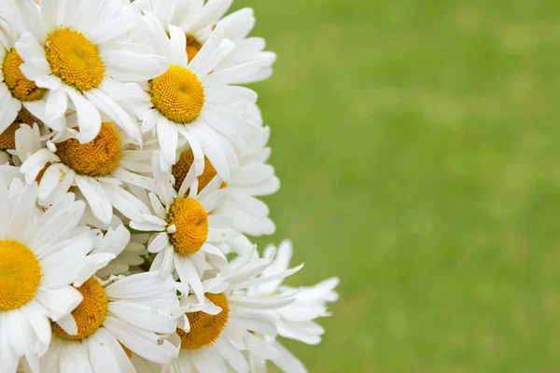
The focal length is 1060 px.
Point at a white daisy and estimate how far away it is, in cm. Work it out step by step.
Pixel: (192, 99)
Opposite edges: (147, 13), (226, 179)
Apparent size = √((226 - 147)² + (179 - 13)²) = 184 px
Real size ≈ 5.9 cm
Depth = focal length × real size / apparent size = 1060 × 5.9 / 184 = 34.0 cm
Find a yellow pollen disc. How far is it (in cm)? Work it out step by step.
Pixel: (92, 153)
Opposite edges: (61, 160), (119, 145)
Apparent size = √((119 - 61)² + (160 - 145)²) = 60 px
Real size ≈ 1.8 cm
Depth = focal length × real size / apparent size = 1060 × 1.8 / 60 = 31.8 cm
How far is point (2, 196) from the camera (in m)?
0.306
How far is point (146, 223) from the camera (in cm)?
33.0
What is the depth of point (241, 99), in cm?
34.5
